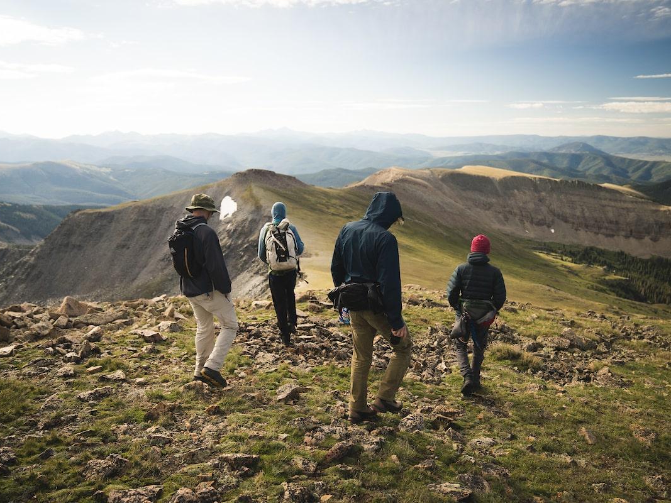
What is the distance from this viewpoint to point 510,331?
14.8 metres

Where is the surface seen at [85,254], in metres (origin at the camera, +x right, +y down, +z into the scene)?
(-49.46, 0.59, 73.40)

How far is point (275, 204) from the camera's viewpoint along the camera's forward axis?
11.0 meters

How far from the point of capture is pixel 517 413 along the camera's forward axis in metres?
8.49

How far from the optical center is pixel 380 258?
6424mm

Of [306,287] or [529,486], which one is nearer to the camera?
[529,486]

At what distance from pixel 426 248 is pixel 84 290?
64042mm

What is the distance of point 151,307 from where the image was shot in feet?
51.1

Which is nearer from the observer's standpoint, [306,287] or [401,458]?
[401,458]

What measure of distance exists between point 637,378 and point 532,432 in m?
6.07

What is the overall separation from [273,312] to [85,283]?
6715 cm

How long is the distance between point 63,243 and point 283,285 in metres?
85.4

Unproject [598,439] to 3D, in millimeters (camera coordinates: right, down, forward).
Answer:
(5231, 3755, 7600)

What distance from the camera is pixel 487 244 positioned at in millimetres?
9080

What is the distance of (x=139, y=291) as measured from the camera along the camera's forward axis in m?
55.1

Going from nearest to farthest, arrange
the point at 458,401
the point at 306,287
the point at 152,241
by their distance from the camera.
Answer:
the point at 458,401 → the point at 306,287 → the point at 152,241

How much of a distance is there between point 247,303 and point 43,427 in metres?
11.9

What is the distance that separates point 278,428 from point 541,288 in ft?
194

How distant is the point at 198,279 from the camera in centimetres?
772

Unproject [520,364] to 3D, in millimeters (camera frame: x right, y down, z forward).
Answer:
(5637, 3470, 11598)

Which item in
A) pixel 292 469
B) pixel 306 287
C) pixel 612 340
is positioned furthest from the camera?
pixel 306 287

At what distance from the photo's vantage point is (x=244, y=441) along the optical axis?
620 cm

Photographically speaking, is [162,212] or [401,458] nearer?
[401,458]
